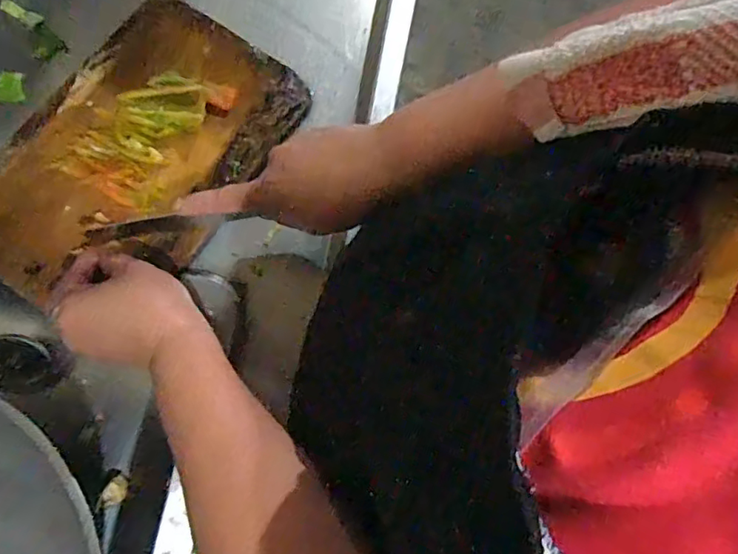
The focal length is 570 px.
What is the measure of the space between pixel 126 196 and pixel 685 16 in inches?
16.81

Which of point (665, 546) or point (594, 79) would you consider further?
point (594, 79)

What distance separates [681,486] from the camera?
0.155m

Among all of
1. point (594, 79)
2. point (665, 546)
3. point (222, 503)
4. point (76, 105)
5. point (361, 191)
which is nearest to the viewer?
point (665, 546)

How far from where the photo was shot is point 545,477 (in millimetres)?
179

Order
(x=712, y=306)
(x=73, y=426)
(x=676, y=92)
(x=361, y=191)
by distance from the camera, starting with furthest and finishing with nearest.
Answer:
(x=73, y=426)
(x=361, y=191)
(x=676, y=92)
(x=712, y=306)

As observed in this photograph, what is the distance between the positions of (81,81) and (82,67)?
0.058ft

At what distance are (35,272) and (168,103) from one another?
0.188 metres

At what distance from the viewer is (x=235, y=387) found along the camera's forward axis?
1.246ft

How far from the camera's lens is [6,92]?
0.511 meters

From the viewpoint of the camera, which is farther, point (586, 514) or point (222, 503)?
point (222, 503)

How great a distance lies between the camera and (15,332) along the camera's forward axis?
2.039 feet

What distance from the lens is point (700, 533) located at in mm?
148

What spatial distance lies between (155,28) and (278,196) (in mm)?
249

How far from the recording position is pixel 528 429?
0.189 meters

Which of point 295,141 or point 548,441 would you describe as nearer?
point 548,441

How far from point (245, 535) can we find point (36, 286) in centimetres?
28.4

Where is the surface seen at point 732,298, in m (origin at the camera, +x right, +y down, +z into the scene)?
(0.107, 0.006, 0.178)

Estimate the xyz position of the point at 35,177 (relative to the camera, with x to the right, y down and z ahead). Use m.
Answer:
(-0.292, -0.087, 0.477)

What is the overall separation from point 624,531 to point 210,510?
25.0 centimetres

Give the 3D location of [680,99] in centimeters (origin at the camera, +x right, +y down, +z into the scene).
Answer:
(11.2, -6.4, 21.4)

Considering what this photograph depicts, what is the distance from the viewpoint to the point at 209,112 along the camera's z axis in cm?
51.0

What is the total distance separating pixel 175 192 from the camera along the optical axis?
0.493 m
